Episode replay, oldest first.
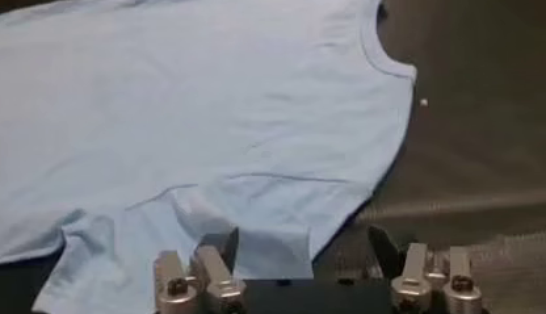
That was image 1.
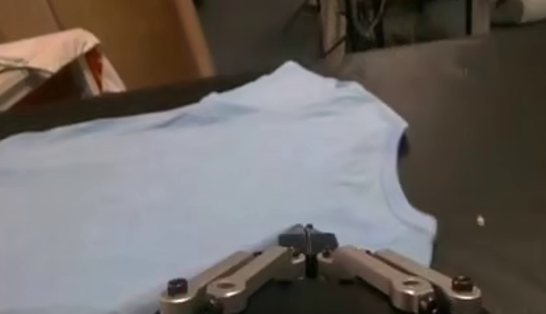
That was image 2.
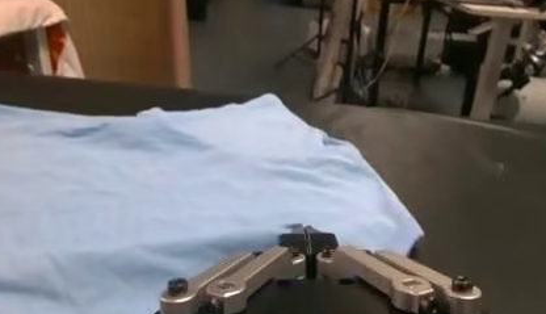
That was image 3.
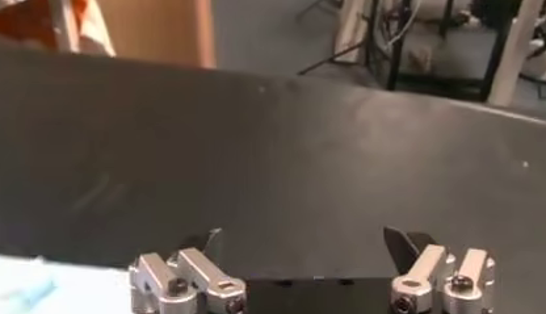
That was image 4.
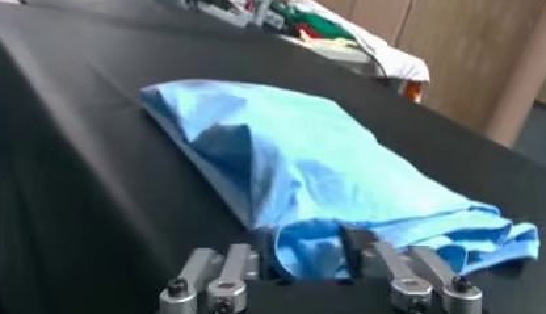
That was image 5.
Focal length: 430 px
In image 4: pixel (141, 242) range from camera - 0.320 m
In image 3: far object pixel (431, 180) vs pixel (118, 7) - pixel (118, 7)
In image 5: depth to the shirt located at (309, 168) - 0.270 m
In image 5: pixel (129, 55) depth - 0.499 m
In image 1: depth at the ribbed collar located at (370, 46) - 0.397 m
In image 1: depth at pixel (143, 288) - 0.257 m
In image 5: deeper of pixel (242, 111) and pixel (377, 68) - pixel (377, 68)
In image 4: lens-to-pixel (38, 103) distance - 0.487 m
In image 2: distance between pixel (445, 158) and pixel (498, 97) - 0.085 m
